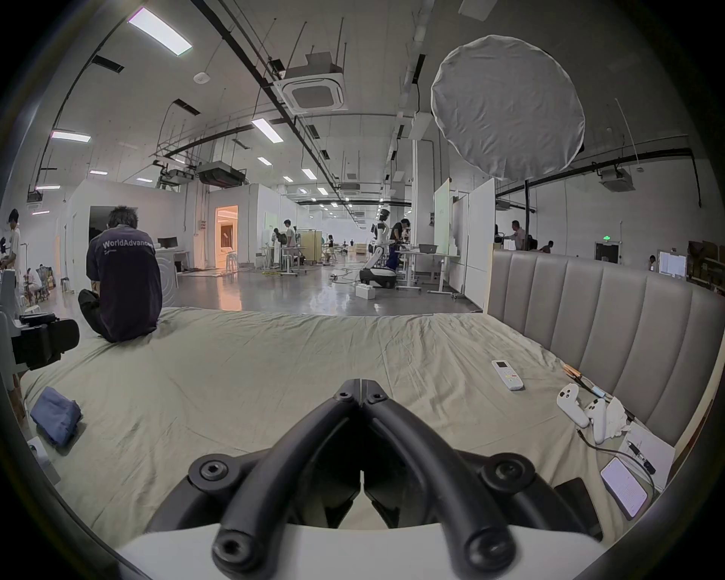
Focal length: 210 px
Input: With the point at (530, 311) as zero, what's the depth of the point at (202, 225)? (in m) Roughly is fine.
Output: 5.4 m
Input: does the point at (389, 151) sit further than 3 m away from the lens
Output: Yes
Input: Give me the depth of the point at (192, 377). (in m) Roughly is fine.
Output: 0.4 m
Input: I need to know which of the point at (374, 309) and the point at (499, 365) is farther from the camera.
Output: The point at (374, 309)
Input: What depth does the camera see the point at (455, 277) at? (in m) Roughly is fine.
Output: 3.9 m
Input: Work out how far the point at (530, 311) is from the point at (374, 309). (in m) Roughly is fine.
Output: 2.2 m
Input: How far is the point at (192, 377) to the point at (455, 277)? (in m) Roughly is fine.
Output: 4.1 m
